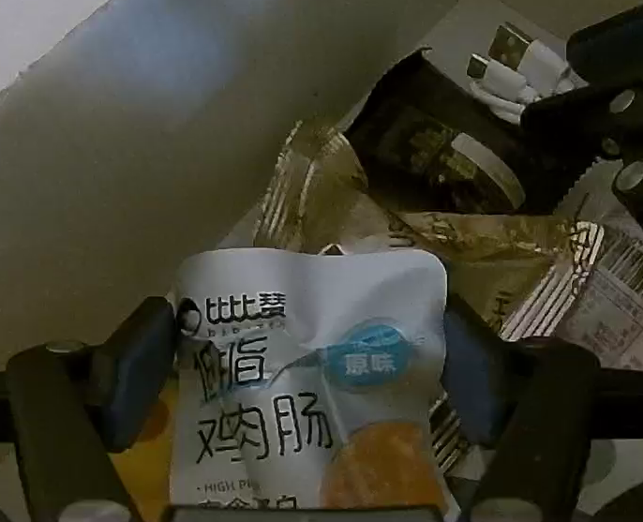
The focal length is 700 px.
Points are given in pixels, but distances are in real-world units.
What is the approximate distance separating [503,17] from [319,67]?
94 millimetres

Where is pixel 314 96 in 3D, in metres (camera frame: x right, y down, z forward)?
(-0.002, -0.050, 0.210)

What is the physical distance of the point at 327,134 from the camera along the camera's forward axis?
201 mm

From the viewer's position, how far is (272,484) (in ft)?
0.442

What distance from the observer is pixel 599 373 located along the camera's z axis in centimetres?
9.7

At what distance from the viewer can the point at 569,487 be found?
7.0cm

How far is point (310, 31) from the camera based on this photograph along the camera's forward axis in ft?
0.609

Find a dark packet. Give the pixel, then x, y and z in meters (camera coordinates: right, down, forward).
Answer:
(422, 129), at (0.030, -0.038, 0.202)

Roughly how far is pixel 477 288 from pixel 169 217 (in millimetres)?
84

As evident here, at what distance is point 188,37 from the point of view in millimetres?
148

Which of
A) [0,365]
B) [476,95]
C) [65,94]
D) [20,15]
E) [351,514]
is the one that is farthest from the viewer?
[20,15]

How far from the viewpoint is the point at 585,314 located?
173 millimetres

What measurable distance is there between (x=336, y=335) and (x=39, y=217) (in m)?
0.069

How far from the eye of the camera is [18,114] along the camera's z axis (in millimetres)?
124

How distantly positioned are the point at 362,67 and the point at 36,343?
13.3 cm

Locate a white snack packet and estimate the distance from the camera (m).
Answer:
[272,420], 0.138 m

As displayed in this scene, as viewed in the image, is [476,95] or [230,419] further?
[476,95]

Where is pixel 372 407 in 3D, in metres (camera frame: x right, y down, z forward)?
(0.010, 0.030, 0.142)

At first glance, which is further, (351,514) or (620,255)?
(620,255)

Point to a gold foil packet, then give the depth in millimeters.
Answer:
(337, 195), 190 millimeters
